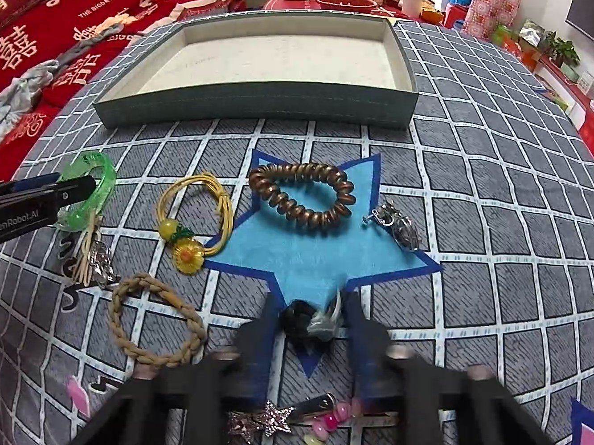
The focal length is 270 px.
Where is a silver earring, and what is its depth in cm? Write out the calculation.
Position in the image: (396, 225)
Edge pixels: (373, 209), (419, 241)
Size in pixels = √((419 - 373)² + (241 - 209)²) = 56 px
Actual size ≈ 3.0 cm
Depth = focal length · actual size / size in pixels = 270 · 3.0 / 56 = 14.5 cm
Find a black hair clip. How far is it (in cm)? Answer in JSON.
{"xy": [305, 321], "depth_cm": 11.5}
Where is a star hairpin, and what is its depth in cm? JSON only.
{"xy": [269, 418], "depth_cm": 9.7}
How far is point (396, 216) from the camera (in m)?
0.142
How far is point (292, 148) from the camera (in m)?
0.180
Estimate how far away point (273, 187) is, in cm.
14.0
